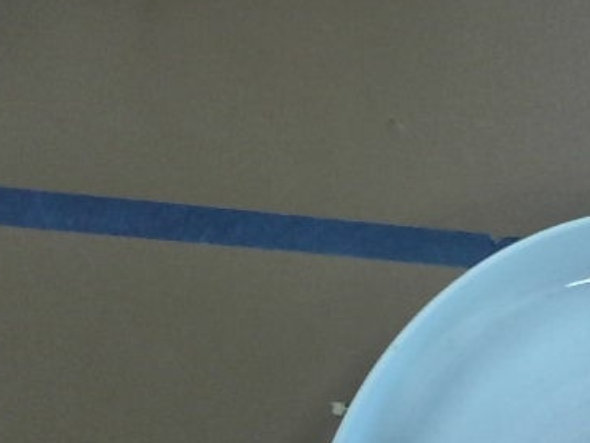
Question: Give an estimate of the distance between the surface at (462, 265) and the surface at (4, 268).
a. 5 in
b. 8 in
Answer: a

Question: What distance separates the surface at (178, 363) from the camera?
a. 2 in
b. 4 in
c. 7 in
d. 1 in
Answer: c

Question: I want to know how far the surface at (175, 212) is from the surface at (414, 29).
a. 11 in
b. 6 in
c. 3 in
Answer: c

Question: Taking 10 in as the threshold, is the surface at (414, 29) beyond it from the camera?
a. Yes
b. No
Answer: b

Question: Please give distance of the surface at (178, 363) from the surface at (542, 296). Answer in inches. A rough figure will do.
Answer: 4 in

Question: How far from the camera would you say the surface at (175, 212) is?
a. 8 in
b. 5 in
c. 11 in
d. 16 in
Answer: a

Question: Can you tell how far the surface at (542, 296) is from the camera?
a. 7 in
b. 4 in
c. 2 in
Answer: a

